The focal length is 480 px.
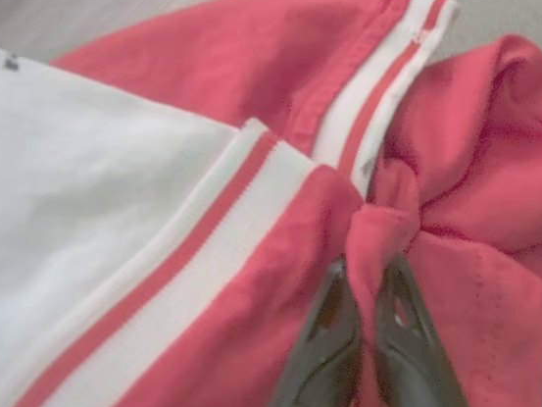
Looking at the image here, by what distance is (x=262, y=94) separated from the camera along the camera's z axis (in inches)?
4.94

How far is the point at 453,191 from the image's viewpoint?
126mm

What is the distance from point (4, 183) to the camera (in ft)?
0.341

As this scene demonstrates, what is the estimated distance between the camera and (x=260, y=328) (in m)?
0.090

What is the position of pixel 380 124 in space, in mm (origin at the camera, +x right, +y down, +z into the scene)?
(27, -20, 117)

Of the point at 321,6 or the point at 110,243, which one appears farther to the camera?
the point at 321,6

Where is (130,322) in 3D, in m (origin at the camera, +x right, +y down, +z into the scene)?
(-0.024, 0.021, 0.089)

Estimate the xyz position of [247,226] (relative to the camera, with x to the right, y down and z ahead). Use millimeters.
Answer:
(-4, 4, 97)

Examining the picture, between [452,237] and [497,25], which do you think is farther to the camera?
[497,25]

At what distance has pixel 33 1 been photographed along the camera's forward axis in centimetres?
181.4

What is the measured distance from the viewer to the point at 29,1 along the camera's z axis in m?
1.833

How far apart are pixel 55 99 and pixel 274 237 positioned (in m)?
0.056

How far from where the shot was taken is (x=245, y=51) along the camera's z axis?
0.424 ft

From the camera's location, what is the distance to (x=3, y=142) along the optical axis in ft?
0.354

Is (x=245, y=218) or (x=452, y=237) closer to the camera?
(x=245, y=218)

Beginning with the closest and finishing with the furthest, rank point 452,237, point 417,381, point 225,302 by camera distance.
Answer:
point 417,381
point 225,302
point 452,237

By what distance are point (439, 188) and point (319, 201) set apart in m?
0.042

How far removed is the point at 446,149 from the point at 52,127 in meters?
0.091

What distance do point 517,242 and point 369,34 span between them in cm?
7.1

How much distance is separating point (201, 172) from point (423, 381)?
0.195 feet

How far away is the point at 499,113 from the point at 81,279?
0.114m

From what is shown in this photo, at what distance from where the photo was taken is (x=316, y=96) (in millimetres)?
126

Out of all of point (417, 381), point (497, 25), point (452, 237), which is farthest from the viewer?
point (497, 25)
